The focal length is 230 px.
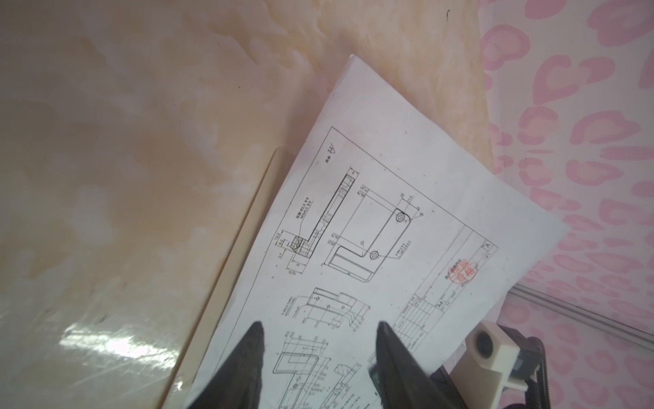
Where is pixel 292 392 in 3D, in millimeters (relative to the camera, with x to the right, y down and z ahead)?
(-25, 157, 204)

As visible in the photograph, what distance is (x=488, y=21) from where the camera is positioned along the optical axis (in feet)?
1.04

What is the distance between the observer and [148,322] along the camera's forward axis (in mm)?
124

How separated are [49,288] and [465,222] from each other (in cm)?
27.1

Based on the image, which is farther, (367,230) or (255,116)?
(367,230)

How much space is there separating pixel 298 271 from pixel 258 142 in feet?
0.30

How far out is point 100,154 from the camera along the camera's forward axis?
3.95 inches

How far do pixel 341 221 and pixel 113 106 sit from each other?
140 millimetres

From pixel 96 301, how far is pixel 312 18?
0.625ft

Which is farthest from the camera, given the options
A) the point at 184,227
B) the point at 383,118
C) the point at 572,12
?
the point at 572,12

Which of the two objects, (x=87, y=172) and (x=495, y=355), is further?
(x=495, y=355)

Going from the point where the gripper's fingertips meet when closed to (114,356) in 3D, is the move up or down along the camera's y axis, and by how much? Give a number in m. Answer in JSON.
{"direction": "down", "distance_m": 0.023}

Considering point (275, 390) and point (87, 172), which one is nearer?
point (87, 172)

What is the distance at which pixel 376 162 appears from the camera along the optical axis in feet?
0.55

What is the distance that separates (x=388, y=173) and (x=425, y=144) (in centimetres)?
3.5

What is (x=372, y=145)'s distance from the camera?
16.4 centimetres

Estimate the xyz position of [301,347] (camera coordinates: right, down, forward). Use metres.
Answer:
(-0.016, 0.115, 0.196)

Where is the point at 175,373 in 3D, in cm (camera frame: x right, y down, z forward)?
(-8.7, 9.6, 13.8)

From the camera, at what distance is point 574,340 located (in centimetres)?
66.6

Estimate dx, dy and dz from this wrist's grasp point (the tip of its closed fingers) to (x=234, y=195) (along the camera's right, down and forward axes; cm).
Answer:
(-5.1, -5.5, 4.6)

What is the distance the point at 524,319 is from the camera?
0.75 metres

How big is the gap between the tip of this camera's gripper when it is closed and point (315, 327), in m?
0.11

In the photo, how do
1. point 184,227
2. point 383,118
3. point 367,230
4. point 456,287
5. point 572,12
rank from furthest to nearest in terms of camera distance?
point 572,12
point 456,287
point 367,230
point 383,118
point 184,227

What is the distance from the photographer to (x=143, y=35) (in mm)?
102

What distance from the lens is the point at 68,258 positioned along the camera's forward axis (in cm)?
10.0

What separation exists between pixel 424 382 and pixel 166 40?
160 millimetres

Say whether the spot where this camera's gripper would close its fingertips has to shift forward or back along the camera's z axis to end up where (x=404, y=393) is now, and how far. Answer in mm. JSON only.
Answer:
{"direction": "back", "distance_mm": 30}
